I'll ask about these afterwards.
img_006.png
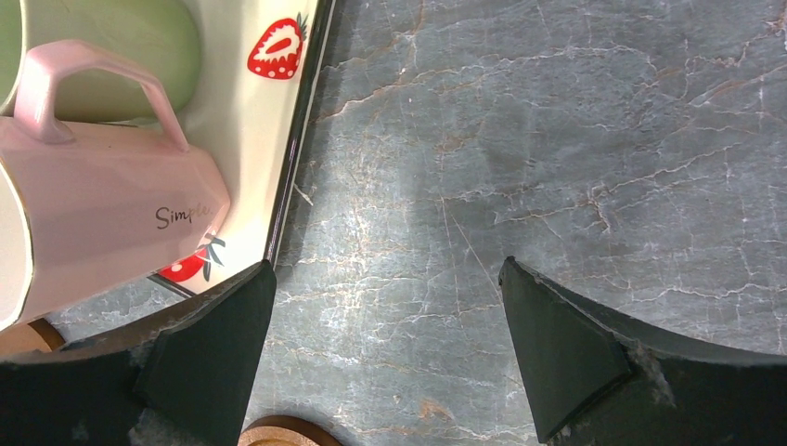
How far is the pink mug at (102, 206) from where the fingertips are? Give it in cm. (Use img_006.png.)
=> approximately 11 centimeters
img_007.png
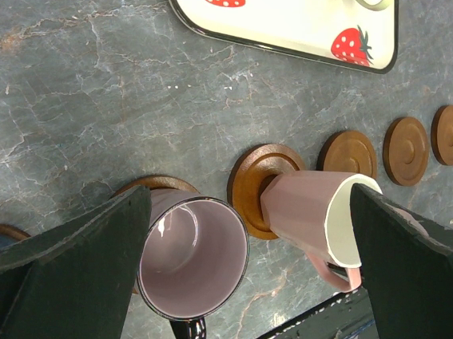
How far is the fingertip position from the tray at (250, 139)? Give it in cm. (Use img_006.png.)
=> approximately 13 centimeters
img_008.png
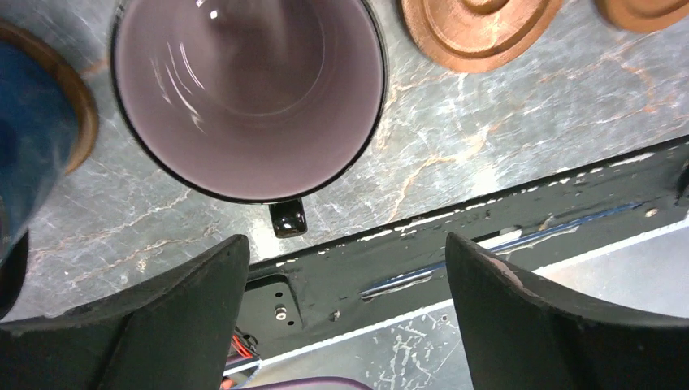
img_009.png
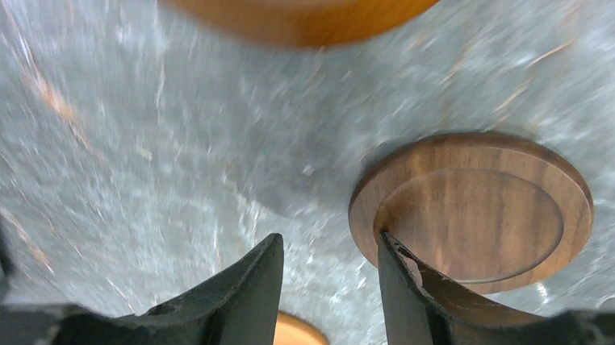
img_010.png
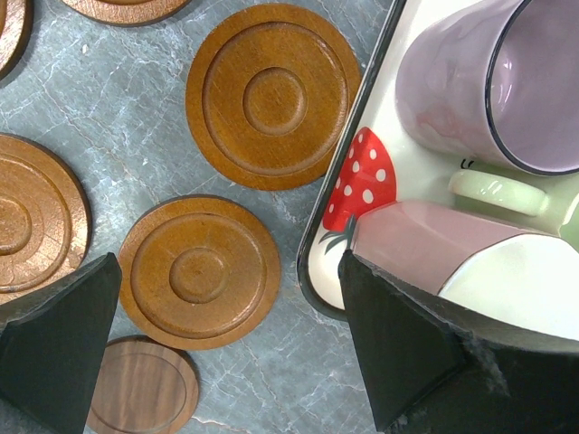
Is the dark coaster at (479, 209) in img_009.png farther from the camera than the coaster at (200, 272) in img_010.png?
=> nope
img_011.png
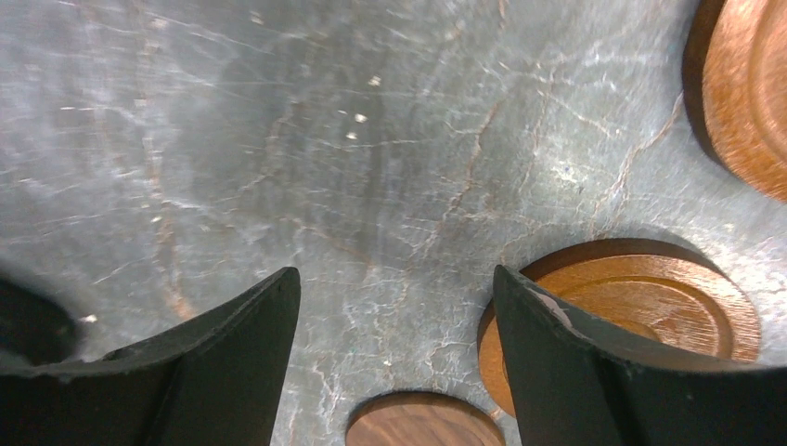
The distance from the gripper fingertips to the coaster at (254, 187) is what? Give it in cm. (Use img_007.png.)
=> approximately 23 centimeters
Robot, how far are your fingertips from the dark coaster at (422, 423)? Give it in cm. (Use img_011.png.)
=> approximately 11 centimeters
